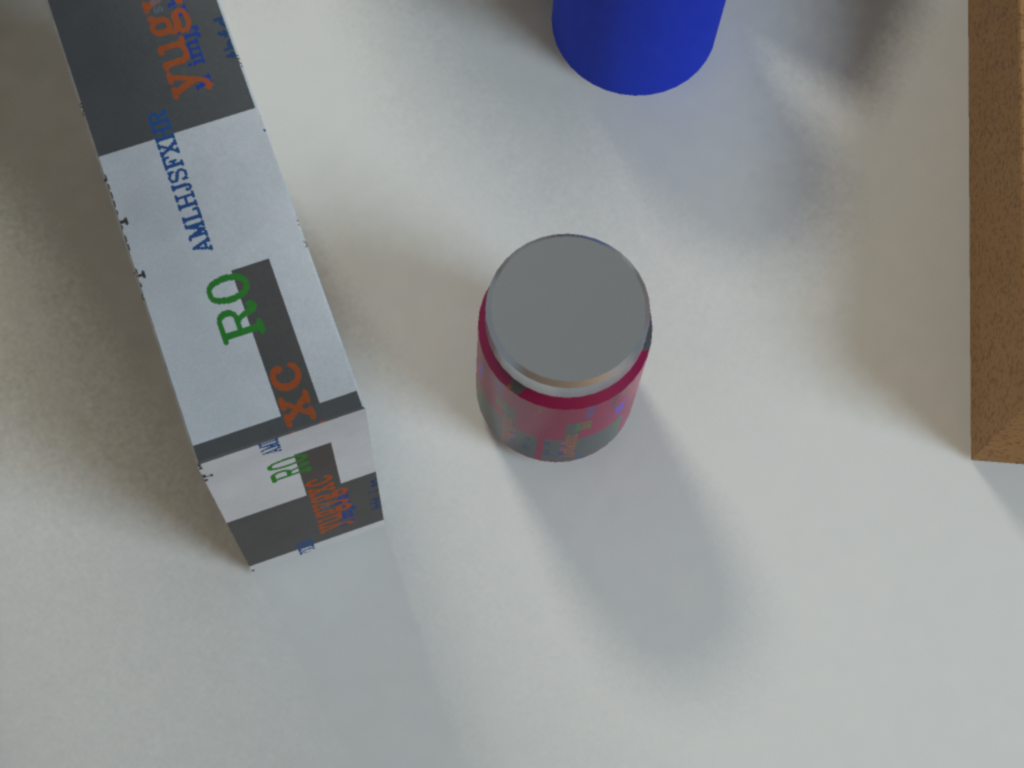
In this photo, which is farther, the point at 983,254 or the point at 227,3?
the point at 227,3

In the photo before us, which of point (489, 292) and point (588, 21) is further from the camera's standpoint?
point (588, 21)

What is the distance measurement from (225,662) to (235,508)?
10.7 centimetres

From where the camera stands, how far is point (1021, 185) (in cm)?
70.0

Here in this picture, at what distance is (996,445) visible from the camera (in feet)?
2.361

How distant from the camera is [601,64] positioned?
77.2 cm

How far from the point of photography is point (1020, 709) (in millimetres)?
710

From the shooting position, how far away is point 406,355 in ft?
2.459

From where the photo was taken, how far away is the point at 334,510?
676mm

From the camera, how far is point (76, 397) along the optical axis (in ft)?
2.426

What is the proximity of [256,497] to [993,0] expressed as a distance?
38.8 centimetres

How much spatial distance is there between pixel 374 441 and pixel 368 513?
4.8 centimetres

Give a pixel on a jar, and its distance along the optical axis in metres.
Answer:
(561, 347), 0.648 metres

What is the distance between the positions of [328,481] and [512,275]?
4.02 inches

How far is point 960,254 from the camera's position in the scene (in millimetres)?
771

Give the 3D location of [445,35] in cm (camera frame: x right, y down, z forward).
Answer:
(-3.0, -15.7, 79.7)

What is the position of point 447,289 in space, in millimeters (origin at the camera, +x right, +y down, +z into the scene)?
(-28, -40, 759)
